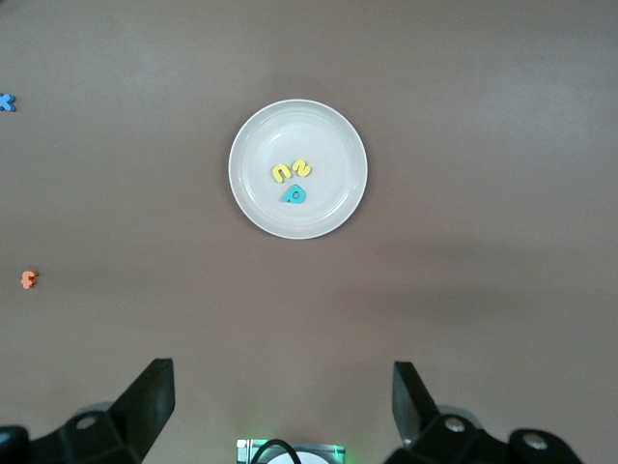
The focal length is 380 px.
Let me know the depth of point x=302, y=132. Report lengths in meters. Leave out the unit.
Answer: 0.540
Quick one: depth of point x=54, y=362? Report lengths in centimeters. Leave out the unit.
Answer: 63.5
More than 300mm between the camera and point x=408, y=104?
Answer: Yep
